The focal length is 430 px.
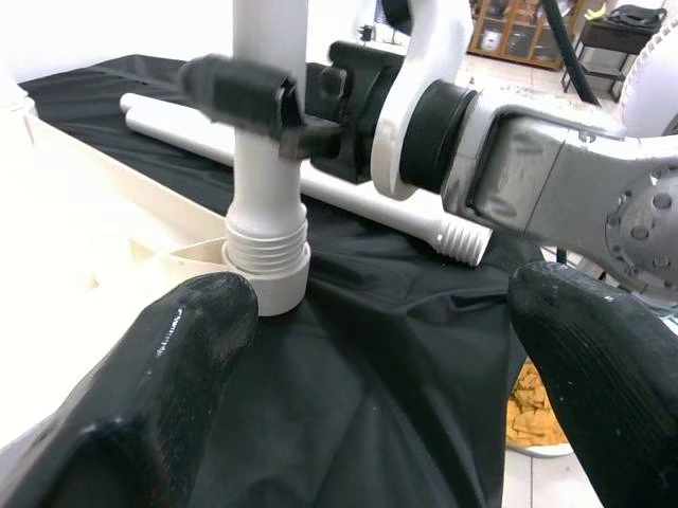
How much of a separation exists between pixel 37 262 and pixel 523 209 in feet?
0.85

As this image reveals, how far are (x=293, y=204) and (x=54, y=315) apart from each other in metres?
0.13

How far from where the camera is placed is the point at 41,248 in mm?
254

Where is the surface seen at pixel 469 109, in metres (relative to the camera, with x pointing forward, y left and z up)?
(0.156, -0.046, 0.053)

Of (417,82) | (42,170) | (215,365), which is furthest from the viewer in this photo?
(42,170)

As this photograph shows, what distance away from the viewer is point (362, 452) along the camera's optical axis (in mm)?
217

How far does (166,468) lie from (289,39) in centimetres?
16.4

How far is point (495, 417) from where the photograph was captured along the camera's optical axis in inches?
9.38

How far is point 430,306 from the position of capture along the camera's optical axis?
288mm

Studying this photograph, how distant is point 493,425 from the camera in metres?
0.23

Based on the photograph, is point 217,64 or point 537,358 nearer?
point 537,358

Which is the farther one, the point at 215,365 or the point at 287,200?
the point at 287,200

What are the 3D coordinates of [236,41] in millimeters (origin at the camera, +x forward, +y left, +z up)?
(181, 45, 90)

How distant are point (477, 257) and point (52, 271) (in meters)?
0.28

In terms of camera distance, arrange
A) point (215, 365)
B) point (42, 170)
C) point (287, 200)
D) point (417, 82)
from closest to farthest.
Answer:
point (215, 365) < point (417, 82) < point (287, 200) < point (42, 170)

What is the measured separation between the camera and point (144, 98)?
17.56 inches

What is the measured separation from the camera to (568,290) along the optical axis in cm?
7.8

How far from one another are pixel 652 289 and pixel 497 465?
12.5cm

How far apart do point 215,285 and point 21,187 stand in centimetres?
28.0

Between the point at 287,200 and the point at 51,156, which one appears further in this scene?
the point at 51,156

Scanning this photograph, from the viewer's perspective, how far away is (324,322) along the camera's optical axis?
272 millimetres

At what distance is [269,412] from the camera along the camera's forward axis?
22.5 cm

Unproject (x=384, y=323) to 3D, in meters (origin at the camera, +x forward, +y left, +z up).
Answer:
(0.273, -0.026, -0.044)
